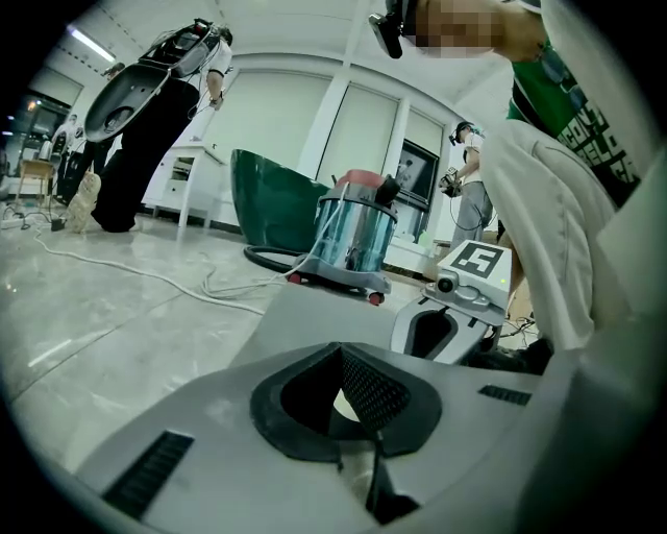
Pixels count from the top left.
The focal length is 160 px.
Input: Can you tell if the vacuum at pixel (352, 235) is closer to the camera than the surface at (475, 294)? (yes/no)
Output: No.
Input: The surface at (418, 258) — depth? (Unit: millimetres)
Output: The camera is 1875mm from the surface at (418, 258).
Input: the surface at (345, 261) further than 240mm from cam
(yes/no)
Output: Yes.
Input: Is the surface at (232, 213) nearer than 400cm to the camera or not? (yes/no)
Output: Yes.
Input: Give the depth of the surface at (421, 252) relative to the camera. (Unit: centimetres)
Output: It's 186.2cm away.
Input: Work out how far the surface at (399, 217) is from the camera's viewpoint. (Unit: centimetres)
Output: About 213.2cm from the camera.
